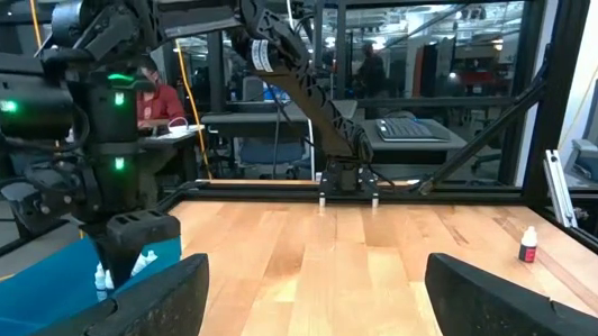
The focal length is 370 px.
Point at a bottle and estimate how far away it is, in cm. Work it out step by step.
Pixel: (528, 242)
Edge pixels: (525, 262), (532, 225)
Size in pixels = sqrt((532 - 525)^2 + (262 - 225)^2) = 38 px
True size ≈ 5.2 cm
Distance = focal length * true size / size in pixels = 370 * 5.2 / 38 = 50.6 cm
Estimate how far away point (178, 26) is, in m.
0.361
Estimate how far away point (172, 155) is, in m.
2.190
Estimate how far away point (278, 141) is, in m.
1.119
